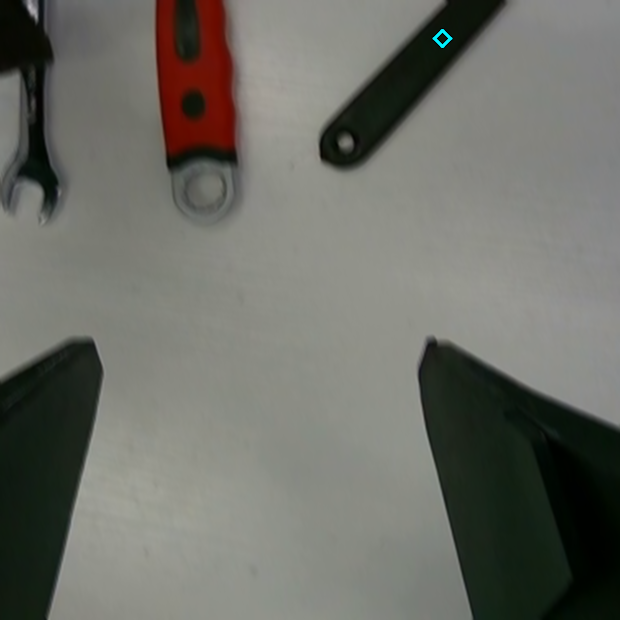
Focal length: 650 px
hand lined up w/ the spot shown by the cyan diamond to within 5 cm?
No
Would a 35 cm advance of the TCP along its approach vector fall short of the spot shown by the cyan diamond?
No
